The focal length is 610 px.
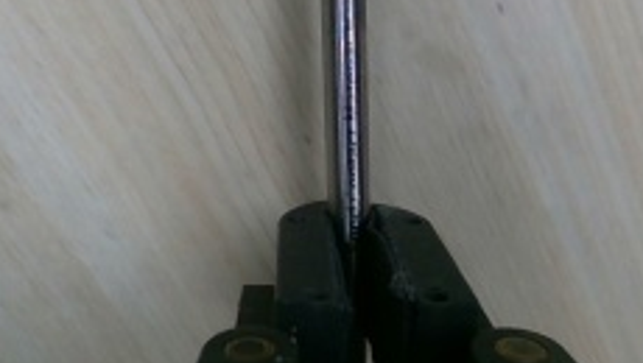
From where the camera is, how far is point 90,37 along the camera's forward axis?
10.2cm

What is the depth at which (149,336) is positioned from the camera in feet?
0.36

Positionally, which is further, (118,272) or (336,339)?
(118,272)

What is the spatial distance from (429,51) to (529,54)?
20mm

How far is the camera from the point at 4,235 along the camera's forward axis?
103 mm

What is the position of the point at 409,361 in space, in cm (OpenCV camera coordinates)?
(1.1, 2.2, 7.3)

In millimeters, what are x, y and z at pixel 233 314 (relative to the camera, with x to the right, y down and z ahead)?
(-17, 25, 114)

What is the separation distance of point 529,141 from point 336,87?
0.05 metres

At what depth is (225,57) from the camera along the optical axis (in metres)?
0.11

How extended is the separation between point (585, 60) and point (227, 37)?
0.07 meters

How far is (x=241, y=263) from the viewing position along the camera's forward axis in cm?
11.3

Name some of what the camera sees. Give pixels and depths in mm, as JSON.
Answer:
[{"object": "metal shaft", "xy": [345, 51], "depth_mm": 85}]

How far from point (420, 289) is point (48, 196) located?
0.220 ft

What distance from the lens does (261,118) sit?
110 millimetres

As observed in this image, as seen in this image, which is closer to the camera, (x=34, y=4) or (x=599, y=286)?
(x=34, y=4)

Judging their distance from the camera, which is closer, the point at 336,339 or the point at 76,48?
the point at 336,339

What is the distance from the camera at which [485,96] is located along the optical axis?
0.12 metres

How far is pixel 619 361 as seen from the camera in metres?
0.14
